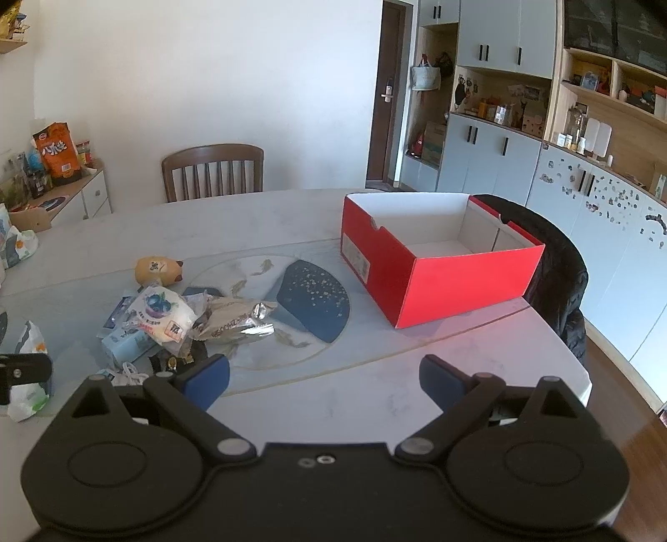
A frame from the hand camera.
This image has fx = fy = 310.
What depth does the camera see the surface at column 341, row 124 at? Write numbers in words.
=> one hundred thirty-eight centimetres
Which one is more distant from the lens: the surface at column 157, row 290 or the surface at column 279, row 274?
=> the surface at column 279, row 274
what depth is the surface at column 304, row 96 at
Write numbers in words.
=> one hundred twenty-three centimetres
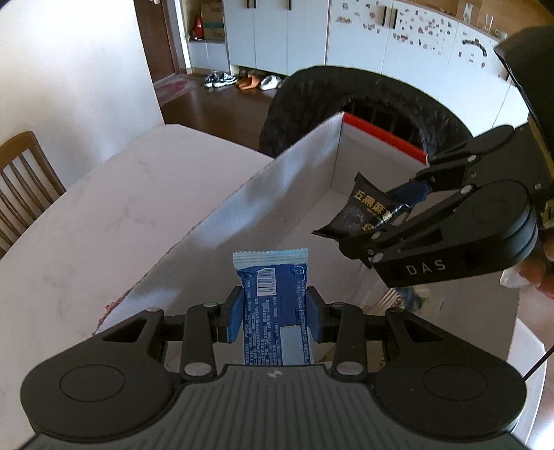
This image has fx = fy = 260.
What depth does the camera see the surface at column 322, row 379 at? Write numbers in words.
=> six centimetres
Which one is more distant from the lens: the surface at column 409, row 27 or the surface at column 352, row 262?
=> the surface at column 409, row 27
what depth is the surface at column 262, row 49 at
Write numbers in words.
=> one hundred seventy-three centimetres
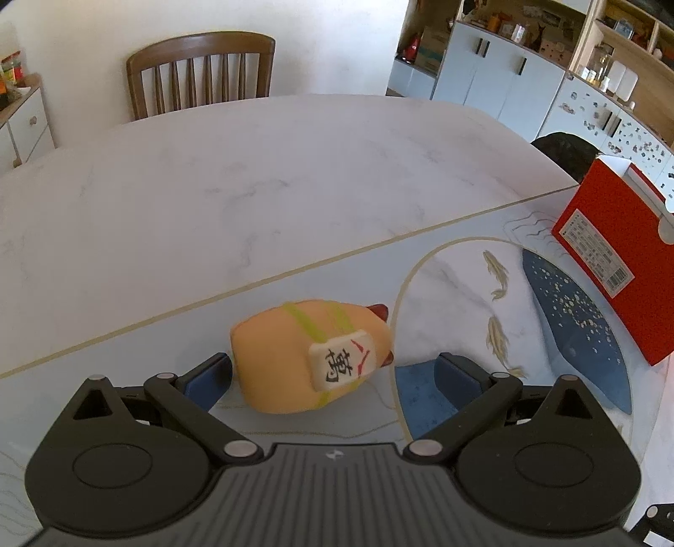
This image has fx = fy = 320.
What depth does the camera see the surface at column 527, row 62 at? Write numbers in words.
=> one hundred forty centimetres
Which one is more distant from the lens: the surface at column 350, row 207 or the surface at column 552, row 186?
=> the surface at column 552, row 186
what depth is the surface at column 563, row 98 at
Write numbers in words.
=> one hundred thirty-two centimetres
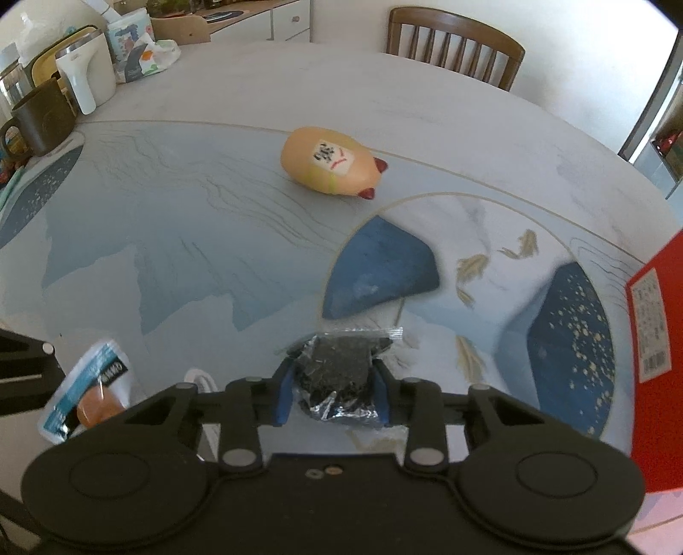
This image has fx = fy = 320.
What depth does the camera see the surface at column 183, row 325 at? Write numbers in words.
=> nineteen centimetres
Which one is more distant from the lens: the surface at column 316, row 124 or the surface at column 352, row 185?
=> the surface at column 316, row 124
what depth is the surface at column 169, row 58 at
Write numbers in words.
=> thirty-nine centimetres
